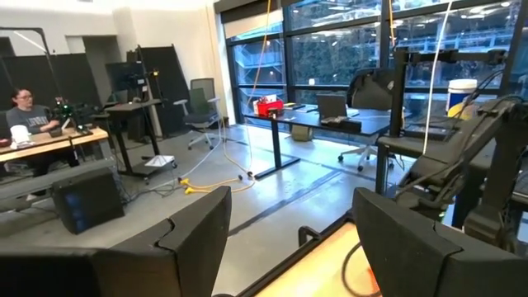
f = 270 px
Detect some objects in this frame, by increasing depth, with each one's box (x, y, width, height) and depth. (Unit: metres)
white and blue bucket: [446, 79, 32, 38]; 1.251 m
black laptop: [413, 116, 50, 13]; 1.267 m
black standing desk: [244, 110, 146, 70]; 2.237 m
black computer tower: [53, 168, 72, 66]; 2.457 m
black laptop: [317, 95, 42, 25]; 2.484 m
black monitor: [106, 62, 40, 30]; 2.965 m
black standing desk: [105, 99, 57, 79]; 2.990 m
red box: [257, 100, 27, 16]; 2.998 m
yellow extension cord: [179, 0, 92, 195]; 3.107 m
gray office chair: [338, 68, 56, 104]; 3.369 m
gray office chair: [173, 78, 46, 71]; 4.725 m

